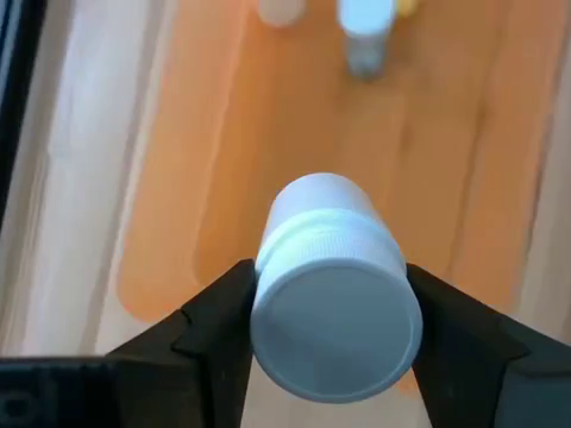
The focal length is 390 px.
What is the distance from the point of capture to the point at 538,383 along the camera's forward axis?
0.171ft

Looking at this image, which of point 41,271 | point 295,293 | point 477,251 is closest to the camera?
point 295,293

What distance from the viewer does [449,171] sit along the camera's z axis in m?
0.236

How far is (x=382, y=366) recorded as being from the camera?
0.264 feet

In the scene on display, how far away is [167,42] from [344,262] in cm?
26.3

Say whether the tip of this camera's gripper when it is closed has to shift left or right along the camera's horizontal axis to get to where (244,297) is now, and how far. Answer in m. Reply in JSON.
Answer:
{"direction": "left", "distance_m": 0.023}

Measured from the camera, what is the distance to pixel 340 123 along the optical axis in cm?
25.1

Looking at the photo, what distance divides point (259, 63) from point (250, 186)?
84mm

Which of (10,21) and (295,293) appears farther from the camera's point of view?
(10,21)

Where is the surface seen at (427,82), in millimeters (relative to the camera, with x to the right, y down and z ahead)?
(90, -83, 242)

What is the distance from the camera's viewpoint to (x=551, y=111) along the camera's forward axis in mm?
227

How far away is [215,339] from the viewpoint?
68 mm

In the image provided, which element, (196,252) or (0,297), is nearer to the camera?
(196,252)

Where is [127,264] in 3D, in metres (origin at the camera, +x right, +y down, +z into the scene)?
(-0.111, 0.036, 0.275)

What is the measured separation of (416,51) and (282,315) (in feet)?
0.737

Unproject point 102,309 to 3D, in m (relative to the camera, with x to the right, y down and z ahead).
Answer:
(-0.131, 0.069, 0.278)

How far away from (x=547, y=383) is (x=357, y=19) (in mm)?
183

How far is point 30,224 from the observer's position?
29.4 centimetres

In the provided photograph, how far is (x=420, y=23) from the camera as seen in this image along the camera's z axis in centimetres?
24.5

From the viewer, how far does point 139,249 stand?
0.274 m

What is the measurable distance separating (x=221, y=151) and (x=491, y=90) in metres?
0.178

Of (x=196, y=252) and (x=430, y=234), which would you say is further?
(x=196, y=252)

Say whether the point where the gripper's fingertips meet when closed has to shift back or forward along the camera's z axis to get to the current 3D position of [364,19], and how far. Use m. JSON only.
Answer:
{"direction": "forward", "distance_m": 0.080}

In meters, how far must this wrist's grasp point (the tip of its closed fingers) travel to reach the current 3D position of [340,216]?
0.026

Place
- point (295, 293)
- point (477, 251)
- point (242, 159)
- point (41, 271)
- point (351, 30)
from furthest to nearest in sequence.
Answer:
point (41, 271) > point (242, 159) > point (477, 251) > point (351, 30) > point (295, 293)

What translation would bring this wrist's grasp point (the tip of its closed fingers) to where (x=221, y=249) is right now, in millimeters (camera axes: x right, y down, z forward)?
(-57, 4, 153)

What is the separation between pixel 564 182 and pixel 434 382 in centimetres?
20.2
